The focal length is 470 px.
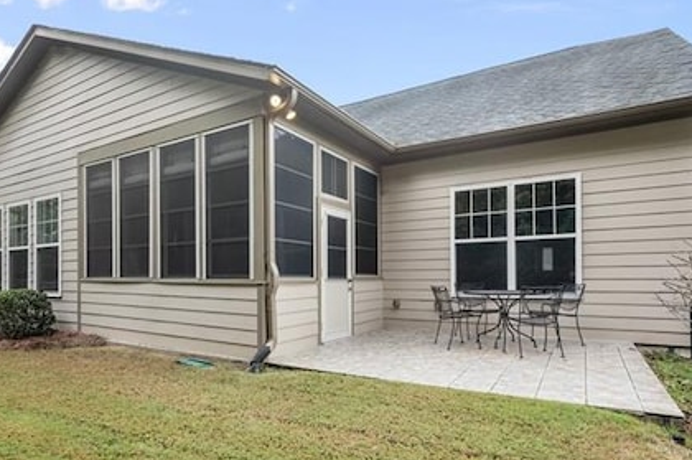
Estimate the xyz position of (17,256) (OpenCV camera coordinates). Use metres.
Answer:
(-6.54, 0.52, 8.59)

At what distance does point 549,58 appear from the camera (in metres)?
10.1

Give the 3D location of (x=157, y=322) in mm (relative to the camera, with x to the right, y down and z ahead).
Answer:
(-2731, 1332, 6369)

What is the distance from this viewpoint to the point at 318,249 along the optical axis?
6569mm

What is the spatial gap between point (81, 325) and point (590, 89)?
8.92 meters

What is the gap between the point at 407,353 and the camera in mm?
5951

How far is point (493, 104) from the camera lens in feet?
27.9

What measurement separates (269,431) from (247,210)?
3.01 metres

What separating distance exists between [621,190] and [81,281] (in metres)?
8.37

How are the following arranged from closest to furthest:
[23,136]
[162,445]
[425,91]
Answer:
[162,445], [23,136], [425,91]

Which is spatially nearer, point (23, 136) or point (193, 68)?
point (193, 68)

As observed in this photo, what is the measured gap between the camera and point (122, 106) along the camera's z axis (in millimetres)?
7019

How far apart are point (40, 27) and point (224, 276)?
5.80 m

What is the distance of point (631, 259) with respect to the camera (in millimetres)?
6774

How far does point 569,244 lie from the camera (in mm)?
7142

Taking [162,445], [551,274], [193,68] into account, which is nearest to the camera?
[162,445]

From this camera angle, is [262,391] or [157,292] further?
[157,292]

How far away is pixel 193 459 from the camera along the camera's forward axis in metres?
2.73

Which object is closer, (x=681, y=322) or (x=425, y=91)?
(x=681, y=322)

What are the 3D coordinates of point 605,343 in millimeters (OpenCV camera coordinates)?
(3464, 1570, 6617)

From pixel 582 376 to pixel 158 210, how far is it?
18.3 ft

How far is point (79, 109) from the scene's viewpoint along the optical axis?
7663 mm

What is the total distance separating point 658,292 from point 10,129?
1148 cm
